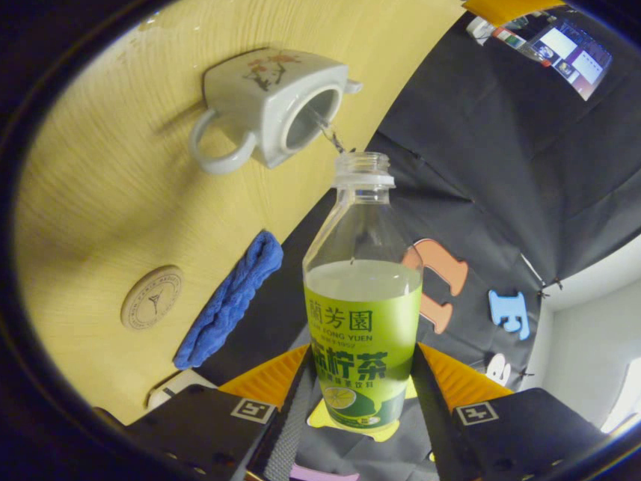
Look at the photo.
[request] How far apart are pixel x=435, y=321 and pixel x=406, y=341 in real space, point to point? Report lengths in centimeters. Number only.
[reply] 75.1
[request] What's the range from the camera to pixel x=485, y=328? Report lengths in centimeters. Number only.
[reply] 77.7
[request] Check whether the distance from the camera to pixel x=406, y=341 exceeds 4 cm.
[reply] Yep.
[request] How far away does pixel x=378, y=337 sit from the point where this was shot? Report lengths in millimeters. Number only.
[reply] 94
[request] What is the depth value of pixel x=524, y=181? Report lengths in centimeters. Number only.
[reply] 66.4
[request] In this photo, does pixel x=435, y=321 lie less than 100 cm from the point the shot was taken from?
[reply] Yep.
